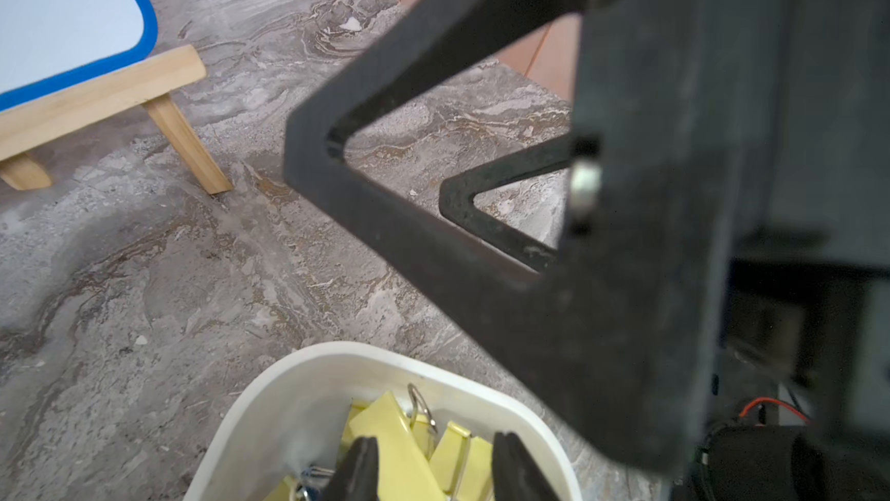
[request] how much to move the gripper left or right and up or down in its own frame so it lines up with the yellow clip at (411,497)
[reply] 1.1 cm left; 7.4 cm down
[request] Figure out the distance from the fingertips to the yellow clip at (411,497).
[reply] 8.0 cm
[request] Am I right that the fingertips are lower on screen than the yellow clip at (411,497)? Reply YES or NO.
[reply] NO
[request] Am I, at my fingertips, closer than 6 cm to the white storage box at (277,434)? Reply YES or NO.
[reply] NO
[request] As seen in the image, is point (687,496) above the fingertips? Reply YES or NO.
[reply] NO
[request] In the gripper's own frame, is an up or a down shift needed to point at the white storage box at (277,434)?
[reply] down
